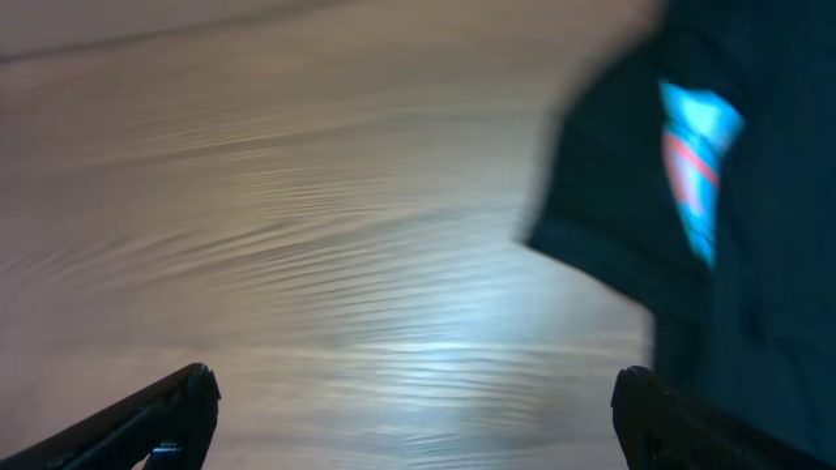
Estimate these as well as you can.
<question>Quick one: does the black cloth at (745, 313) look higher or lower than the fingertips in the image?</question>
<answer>In the image, the black cloth at (745, 313) appears higher than the fingertips.</answer>
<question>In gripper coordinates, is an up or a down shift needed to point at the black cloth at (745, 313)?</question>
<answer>Move down.</answer>
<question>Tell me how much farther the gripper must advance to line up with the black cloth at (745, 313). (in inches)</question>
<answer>7.1 in more.</answer>
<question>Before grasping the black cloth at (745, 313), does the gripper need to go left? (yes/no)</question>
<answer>no</answer>
